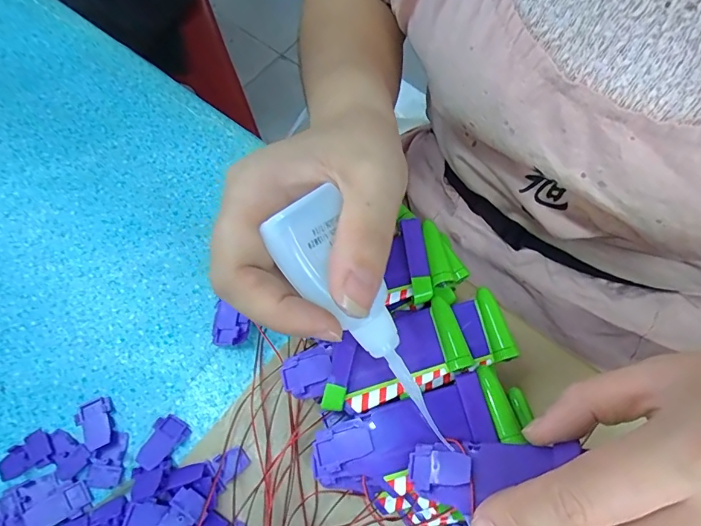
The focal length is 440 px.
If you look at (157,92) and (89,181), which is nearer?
(89,181)

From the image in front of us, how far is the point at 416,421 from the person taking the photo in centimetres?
20.0

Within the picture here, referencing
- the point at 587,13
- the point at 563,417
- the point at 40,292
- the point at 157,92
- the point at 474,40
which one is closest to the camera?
the point at 563,417

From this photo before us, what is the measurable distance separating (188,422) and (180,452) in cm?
1.5

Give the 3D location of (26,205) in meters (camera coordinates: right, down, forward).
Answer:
(-0.204, -0.035, 0.284)

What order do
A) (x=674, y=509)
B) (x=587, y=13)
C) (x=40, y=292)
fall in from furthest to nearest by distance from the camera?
1. (x=40, y=292)
2. (x=587, y=13)
3. (x=674, y=509)

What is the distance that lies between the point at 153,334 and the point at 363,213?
166 mm

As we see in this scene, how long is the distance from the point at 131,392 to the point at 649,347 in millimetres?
370

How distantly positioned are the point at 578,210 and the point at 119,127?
1.024ft

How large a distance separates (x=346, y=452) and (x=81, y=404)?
0.484ft

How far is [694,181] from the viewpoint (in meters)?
0.195

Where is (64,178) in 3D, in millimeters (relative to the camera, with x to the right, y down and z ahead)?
(-186, -54, 294)

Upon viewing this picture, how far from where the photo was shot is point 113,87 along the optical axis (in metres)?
0.330

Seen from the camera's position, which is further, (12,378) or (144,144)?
(144,144)

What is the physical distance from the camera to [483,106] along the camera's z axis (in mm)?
252

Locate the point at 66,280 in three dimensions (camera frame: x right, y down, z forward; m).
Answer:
(-0.170, 0.011, 0.266)

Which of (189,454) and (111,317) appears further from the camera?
(111,317)

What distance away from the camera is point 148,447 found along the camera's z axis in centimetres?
22.1

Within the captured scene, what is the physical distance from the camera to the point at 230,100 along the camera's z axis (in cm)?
104.8

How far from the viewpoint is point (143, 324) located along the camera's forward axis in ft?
0.838

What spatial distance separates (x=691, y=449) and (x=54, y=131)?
1.255 ft

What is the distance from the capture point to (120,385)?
240mm

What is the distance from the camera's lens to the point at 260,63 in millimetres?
1371
